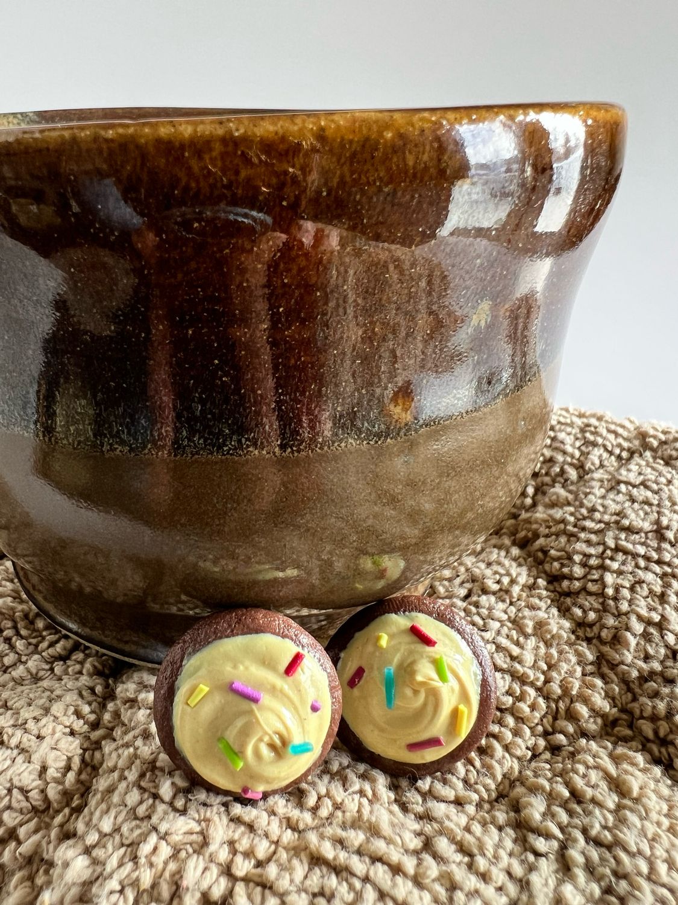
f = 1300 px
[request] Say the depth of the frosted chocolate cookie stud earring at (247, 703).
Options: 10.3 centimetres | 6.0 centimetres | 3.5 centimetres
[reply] 10.3 centimetres
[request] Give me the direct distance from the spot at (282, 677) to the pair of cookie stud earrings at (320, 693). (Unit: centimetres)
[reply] 0.4 centimetres
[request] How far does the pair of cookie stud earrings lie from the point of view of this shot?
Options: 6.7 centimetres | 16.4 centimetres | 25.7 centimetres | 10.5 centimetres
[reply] 10.5 centimetres
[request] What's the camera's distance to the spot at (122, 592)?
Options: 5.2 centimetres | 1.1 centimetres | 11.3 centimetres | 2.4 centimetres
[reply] 11.3 centimetres
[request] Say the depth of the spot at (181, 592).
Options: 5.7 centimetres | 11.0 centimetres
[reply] 11.0 centimetres
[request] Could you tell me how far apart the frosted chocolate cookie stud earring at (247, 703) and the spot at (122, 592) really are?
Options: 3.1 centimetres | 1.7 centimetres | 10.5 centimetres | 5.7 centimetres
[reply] 1.7 centimetres
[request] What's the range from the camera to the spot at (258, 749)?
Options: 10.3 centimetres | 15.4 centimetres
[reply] 10.3 centimetres
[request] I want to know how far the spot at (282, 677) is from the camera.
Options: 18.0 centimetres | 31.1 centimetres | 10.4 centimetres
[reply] 10.4 centimetres
